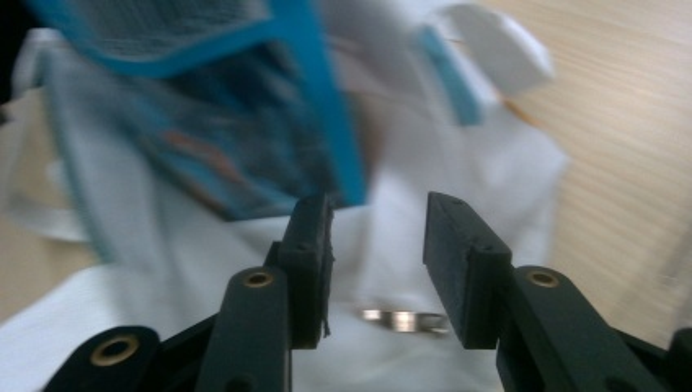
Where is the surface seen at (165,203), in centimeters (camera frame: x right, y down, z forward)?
(-8.8, 0.4, 17.3)

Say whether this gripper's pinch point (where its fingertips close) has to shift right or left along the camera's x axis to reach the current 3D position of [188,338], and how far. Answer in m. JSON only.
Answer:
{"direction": "left", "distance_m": 0.037}

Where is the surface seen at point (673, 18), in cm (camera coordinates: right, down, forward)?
(24.0, -13.0, 25.9)

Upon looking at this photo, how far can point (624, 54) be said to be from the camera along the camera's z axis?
0.824ft

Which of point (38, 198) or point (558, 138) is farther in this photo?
point (38, 198)

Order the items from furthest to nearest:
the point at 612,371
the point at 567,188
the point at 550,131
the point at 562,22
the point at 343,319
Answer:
the point at 562,22
the point at 550,131
the point at 567,188
the point at 343,319
the point at 612,371

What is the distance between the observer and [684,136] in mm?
210

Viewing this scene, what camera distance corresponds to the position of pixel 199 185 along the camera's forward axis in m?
0.170

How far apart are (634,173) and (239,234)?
225 millimetres

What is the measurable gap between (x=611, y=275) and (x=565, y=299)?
0.153m

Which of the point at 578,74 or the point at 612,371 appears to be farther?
the point at 578,74

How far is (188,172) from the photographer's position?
16.5cm

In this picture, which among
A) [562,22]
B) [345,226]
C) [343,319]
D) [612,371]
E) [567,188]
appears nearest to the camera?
[612,371]

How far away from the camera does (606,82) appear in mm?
242

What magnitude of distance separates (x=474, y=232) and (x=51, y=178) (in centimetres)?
37.1

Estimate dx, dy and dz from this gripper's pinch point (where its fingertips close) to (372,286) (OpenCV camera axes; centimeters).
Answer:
(0.3, 3.2, 4.0)

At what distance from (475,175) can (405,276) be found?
0.194 ft

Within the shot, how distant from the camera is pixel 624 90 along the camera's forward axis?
23.6 centimetres

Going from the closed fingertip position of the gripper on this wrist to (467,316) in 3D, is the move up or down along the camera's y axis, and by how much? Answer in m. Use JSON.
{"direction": "down", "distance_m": 0.019}

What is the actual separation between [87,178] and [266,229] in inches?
3.16

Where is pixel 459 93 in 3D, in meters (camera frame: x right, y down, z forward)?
(0.057, -0.051, 0.177)

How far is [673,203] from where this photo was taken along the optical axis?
0.192 m

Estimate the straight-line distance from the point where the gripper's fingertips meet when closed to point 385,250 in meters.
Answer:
0.048

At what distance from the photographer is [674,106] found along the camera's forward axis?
0.222m

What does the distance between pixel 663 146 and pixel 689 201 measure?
3.8cm

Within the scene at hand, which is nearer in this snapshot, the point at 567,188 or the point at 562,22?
the point at 567,188

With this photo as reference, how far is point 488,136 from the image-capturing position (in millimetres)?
182
